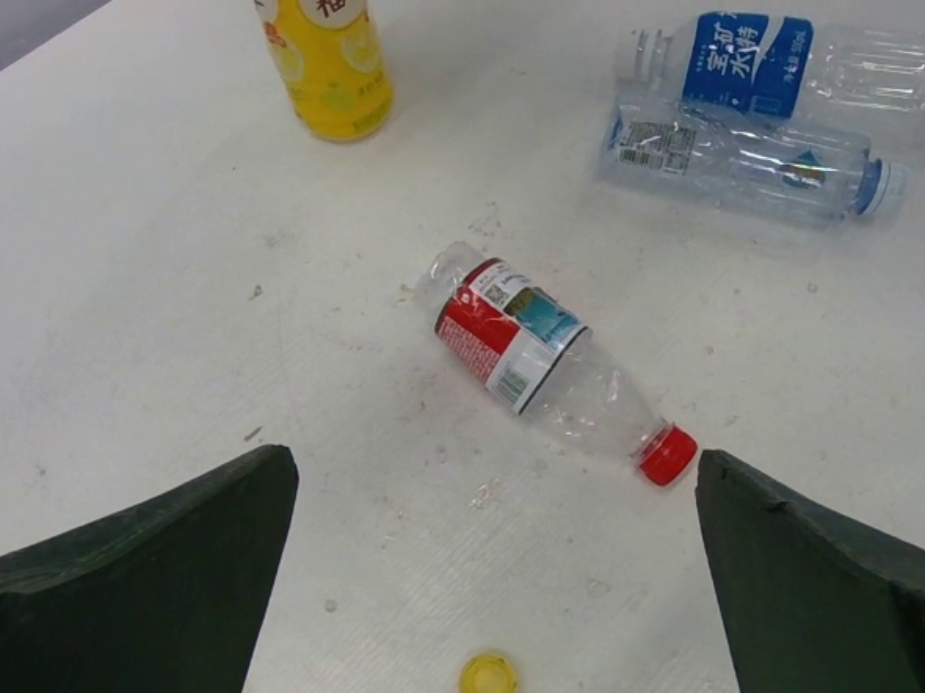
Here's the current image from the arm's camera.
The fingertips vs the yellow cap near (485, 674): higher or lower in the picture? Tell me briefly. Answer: In the picture, the fingertips appear higher than the yellow cap near (485, 674).
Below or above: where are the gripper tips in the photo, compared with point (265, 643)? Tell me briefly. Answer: In the photo, the gripper tips are above point (265, 643).
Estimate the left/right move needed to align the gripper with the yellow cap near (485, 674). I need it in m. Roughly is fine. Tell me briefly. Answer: Best guess: 0.01m to the left.
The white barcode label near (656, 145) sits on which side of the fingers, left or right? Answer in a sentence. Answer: It's right for the white barcode label near (656, 145).
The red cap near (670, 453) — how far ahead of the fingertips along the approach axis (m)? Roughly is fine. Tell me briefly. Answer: Looks like 0.12m.
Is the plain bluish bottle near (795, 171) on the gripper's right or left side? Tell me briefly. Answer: Hmm, right.
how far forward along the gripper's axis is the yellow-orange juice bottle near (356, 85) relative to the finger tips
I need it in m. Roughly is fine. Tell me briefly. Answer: 0.33m from the fingertips.
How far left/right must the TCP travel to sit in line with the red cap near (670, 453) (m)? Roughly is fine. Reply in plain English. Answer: 0.09m to the right to line up with the red cap near (670, 453).
